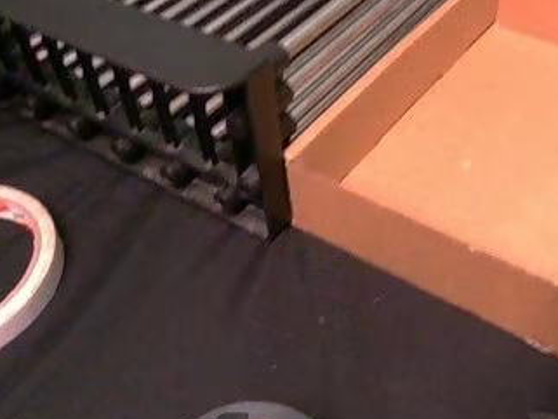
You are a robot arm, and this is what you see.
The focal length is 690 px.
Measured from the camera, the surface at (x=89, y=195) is 33.0 cm away.
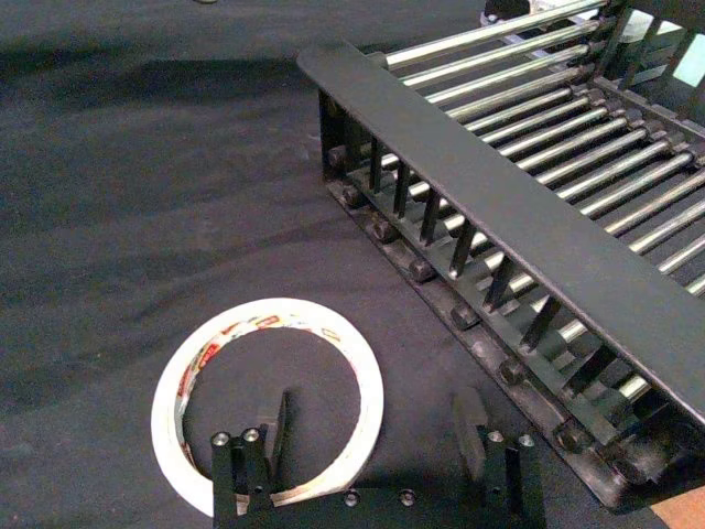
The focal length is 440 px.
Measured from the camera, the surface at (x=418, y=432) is 17.4 cm away.
